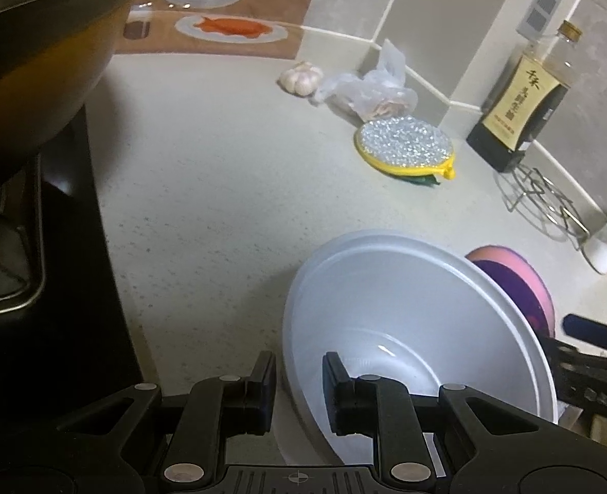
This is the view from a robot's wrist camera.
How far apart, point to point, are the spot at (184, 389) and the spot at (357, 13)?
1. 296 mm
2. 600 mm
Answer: 2
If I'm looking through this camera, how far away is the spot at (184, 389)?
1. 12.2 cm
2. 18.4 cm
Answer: 2
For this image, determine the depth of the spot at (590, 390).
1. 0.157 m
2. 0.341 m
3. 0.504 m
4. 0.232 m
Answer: 1
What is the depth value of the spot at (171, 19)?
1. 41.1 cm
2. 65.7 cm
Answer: 1
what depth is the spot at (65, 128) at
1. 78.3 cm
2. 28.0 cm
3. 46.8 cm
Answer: 2
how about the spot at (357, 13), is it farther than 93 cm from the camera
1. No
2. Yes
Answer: 1
